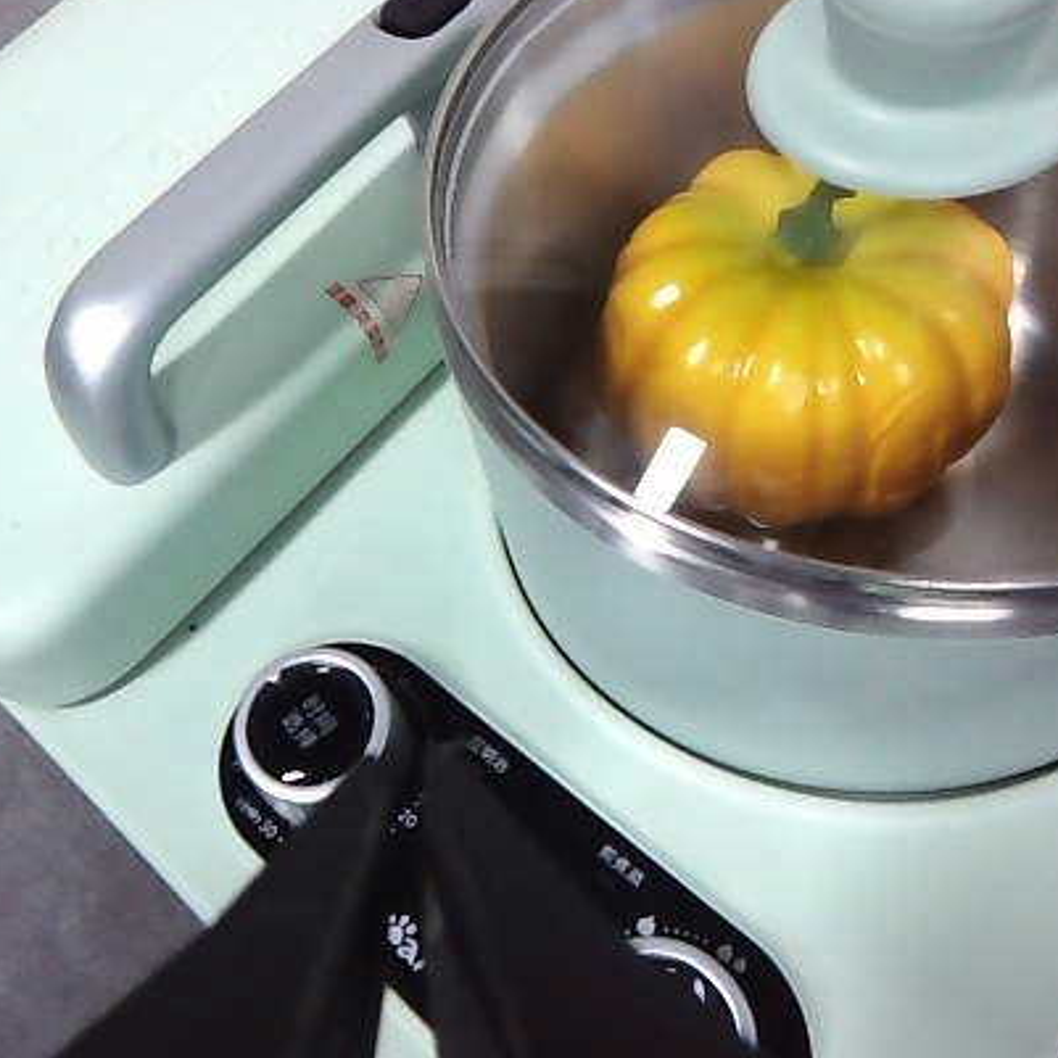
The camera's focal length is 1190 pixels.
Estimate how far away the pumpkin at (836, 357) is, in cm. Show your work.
Physical size ≈ 7.8 cm
Edge pixels: (610, 294), (1001, 404)
Apparent size = sqrt((1001 - 610)^2 + (404 - 294)^2) = 406 px
Depth = focal length * physical size / apparent size = 1190 * 7.8 / 406 = 22.9 cm
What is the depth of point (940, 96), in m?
0.165
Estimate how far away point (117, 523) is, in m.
0.259
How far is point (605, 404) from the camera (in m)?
0.259
